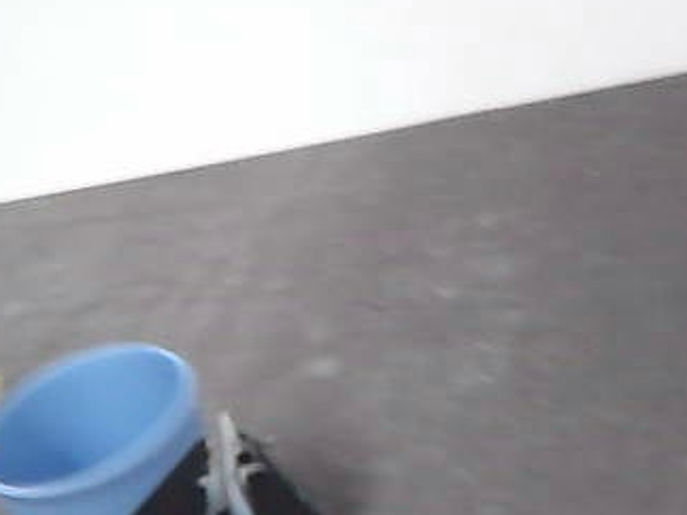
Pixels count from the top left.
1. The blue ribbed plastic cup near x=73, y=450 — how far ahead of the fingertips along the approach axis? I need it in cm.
21.9 centimetres.
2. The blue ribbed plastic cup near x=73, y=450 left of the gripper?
Yes.
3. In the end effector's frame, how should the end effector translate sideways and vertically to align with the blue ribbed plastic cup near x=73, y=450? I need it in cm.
6.1 centimetres to the left, 13.1 centimetres down.
